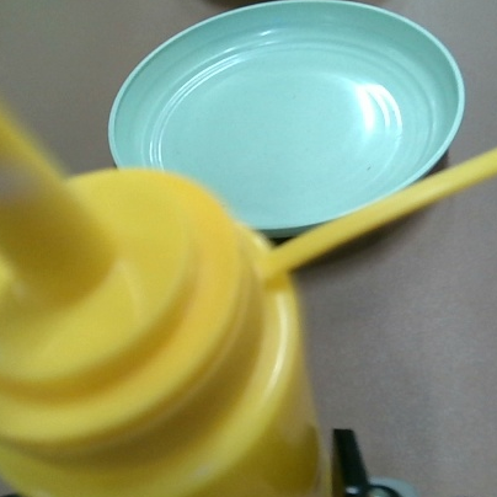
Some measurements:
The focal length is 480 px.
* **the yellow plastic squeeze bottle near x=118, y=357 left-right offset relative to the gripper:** 0.008 m to the left
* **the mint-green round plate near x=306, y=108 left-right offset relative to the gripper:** 0.023 m to the right
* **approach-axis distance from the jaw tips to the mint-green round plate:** 0.144 m
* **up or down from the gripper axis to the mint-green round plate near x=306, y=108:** up
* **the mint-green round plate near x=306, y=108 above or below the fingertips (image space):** above
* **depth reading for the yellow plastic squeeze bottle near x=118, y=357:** 0.051 m
